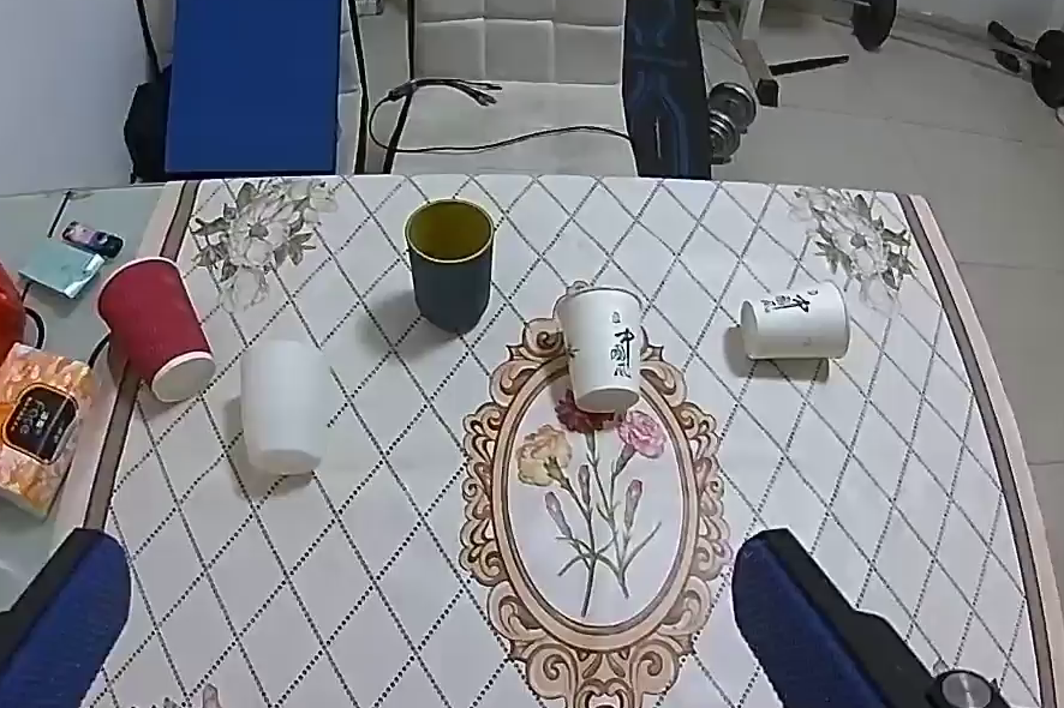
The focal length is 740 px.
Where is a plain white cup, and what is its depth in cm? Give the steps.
Pixel: (281, 406)
Edges: (281, 479), (286, 339)
Span in pixels = √((286 − 281)² + (479 − 339)²) = 140 px
Physical span ≈ 11.0 cm
Distance = focal length × physical span / span in pixels = 740 × 11.0 / 140 = 58.1 cm
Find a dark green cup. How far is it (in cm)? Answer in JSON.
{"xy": [449, 265], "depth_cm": 57.4}
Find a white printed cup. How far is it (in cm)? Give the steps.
Pixel: (603, 346)
Edges: (595, 286), (607, 417)
Span in pixels = √((607 − 595)² + (417 − 286)²) = 132 px
Physical span ≈ 10.7 cm
Distance = focal length × physical span / span in pixels = 740 × 10.7 / 132 = 60.0 cm
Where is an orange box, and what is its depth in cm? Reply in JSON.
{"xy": [27, 427], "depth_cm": 55.6}
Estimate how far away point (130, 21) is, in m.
1.19
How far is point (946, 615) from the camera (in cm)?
46.1
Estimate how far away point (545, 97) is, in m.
1.31
